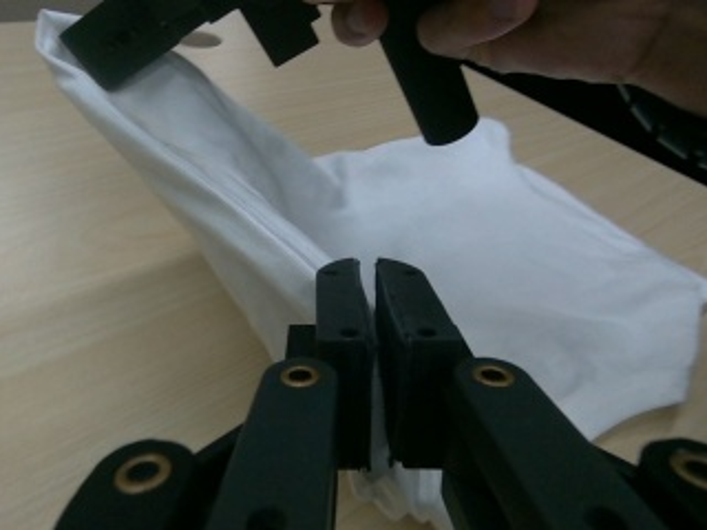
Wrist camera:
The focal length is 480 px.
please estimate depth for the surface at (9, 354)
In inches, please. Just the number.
7.4
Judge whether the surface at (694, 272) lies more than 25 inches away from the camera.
no
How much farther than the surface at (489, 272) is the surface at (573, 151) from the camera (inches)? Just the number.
5.8
